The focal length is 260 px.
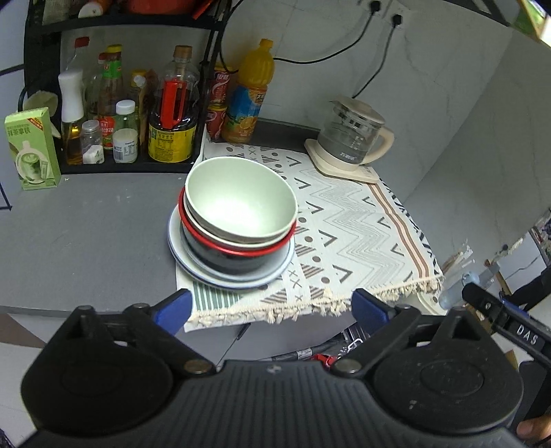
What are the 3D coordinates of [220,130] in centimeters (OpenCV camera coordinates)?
(-13.5, -26.2, 62.5)

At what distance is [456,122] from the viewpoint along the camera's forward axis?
875 millimetres

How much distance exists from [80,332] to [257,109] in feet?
2.001

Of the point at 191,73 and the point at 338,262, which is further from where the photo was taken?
the point at 338,262

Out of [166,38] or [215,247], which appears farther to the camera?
[166,38]

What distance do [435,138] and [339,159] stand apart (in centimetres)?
67.1

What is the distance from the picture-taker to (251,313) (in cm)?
39.0

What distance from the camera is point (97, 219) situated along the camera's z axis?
383mm

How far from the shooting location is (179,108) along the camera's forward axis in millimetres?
421

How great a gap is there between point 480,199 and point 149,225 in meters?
1.237

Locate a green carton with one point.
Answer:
[31, 148]

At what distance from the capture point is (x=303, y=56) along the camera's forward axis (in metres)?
0.560

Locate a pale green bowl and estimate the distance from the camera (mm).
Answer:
(238, 201), 390 mm

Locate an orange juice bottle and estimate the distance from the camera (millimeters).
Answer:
(250, 93), 531 millimeters

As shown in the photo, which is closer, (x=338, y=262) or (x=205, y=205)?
(x=205, y=205)

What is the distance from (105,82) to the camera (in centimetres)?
34.9

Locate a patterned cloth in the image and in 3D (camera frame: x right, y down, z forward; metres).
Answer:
(348, 227), at (0.176, -0.006, 0.573)

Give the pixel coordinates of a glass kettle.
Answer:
(351,137)

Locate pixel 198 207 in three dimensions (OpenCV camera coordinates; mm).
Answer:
(-102, -33, 345)

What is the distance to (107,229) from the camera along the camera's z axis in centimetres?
38.0

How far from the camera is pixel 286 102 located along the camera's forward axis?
0.675 m

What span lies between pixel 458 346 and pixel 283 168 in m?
0.609
